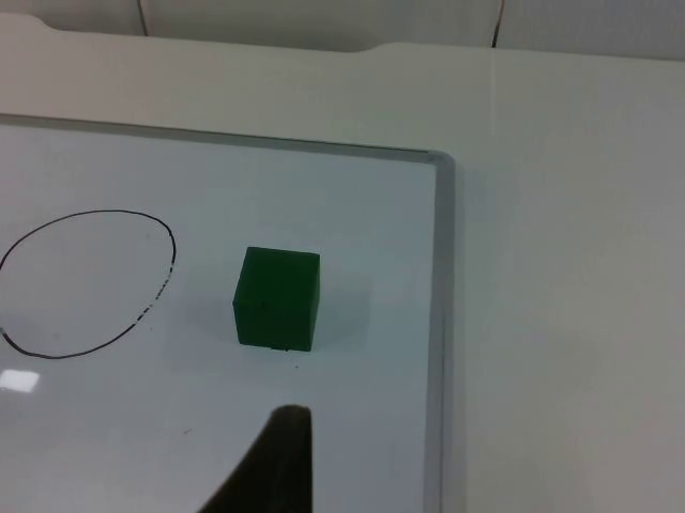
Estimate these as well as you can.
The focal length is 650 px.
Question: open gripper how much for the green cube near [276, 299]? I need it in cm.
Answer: roughly 5.4 centimeters

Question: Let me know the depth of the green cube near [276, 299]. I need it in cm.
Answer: roughly 41.2 centimeters

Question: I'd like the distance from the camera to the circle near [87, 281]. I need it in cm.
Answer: roughly 48.2 centimeters

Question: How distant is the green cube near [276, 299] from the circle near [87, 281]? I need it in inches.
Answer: roughly 6.4 inches

